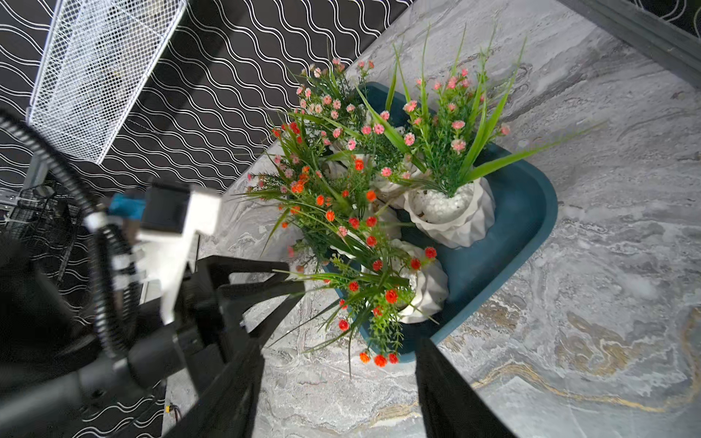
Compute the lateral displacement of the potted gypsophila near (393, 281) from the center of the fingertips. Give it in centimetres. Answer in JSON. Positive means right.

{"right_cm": 4.7}

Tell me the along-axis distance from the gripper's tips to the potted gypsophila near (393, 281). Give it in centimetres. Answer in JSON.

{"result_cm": 11.8}

